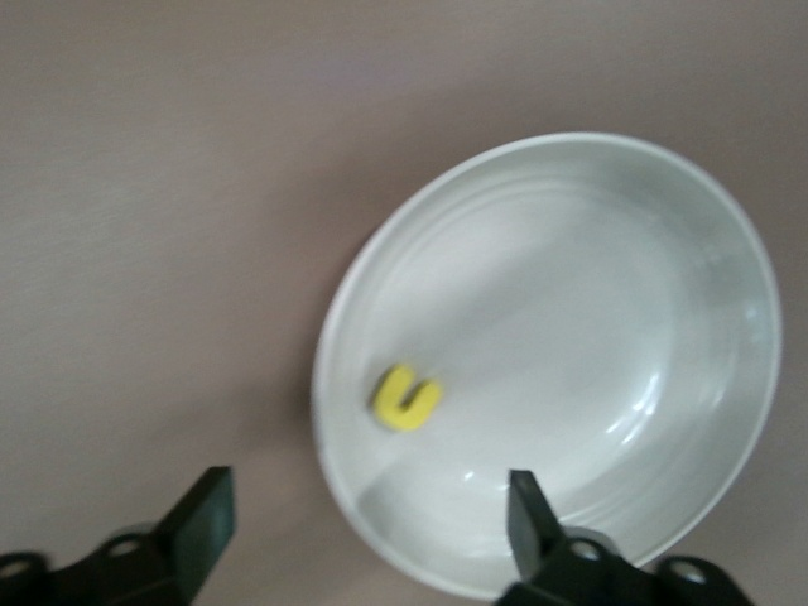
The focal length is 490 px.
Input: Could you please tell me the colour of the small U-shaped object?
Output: The small U-shaped object is yellow.
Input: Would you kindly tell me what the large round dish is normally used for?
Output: It is normally used for holding or serving food.
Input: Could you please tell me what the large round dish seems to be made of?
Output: It seems to be made of a glossy material such as glazed ceramic.
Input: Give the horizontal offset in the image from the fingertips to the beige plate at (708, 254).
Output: Looks like 13.9 centimetres to the right.
